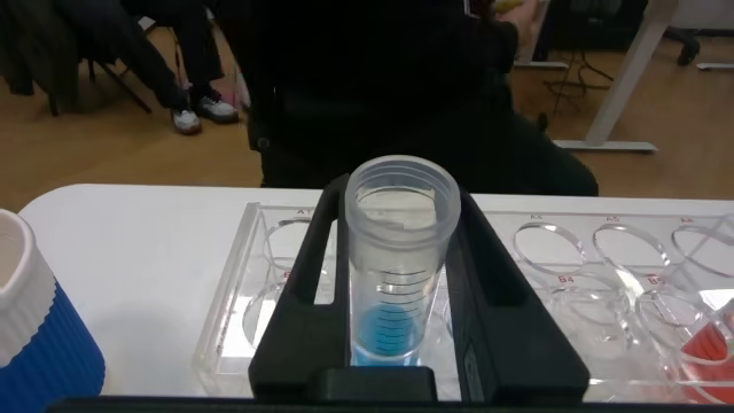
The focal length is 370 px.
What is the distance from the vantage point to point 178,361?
0.185 m

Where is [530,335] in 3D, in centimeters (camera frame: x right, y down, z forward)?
(3.7, 2.9, 8.1)

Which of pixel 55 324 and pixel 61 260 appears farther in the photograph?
pixel 61 260

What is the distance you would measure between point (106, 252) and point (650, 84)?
281.0 centimetres

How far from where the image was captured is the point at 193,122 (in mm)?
1646

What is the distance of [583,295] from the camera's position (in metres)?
0.200

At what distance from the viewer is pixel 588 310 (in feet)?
0.635

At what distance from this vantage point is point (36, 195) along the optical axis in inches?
52.71

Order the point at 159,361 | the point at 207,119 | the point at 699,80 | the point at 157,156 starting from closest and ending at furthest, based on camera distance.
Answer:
the point at 159,361, the point at 157,156, the point at 207,119, the point at 699,80

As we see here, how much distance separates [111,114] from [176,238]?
1.938 meters

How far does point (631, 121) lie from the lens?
1854 mm

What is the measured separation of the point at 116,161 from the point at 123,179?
13.9 cm

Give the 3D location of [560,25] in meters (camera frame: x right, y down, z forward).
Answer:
(1.352, -1.213, 2.486)

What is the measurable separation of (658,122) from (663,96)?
34.9cm

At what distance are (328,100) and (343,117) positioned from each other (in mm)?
30

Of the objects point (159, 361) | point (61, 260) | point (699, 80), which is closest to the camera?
point (159, 361)

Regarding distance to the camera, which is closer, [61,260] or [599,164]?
[61,260]

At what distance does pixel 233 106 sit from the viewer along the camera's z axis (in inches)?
75.11

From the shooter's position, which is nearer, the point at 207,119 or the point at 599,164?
the point at 599,164

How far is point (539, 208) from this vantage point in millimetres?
276

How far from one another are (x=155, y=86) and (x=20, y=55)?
60.7 centimetres

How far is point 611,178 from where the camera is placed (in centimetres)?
149.1

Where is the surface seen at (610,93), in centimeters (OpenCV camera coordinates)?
(100.9, -45.0, 148.0)
